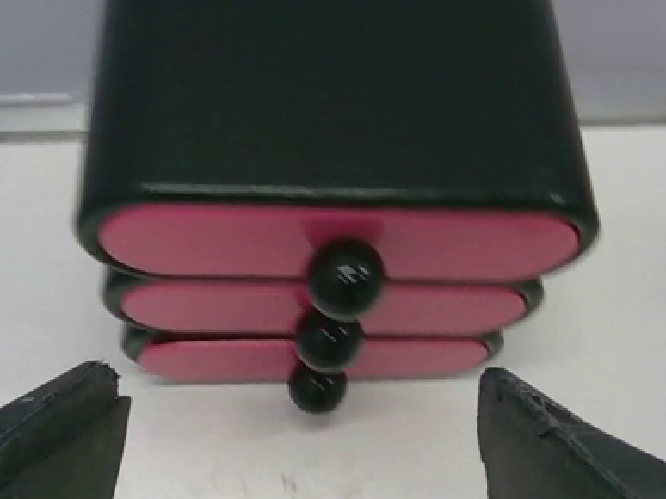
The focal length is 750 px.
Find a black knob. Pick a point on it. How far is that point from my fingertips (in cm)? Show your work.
Where the fingertips would meet: pixel (295, 379), depth ~ 14.9 cm
Black knob: pixel (348, 272), depth ~ 26.7 cm
Ahead = object depth - fingertip depth = 26.7 - 14.9 = 11.8 cm
Right of the fingertips ~ 1.5 cm
Down from the fingertips ~ -2.5 cm
Distance = sqrt(ahead**2 + right**2 + down**2) = sqrt(11.8**2 + 1.5**2 + (-2.5)**2) = 12.2 cm
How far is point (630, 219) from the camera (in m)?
0.483
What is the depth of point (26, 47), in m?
0.447
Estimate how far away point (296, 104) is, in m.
0.268
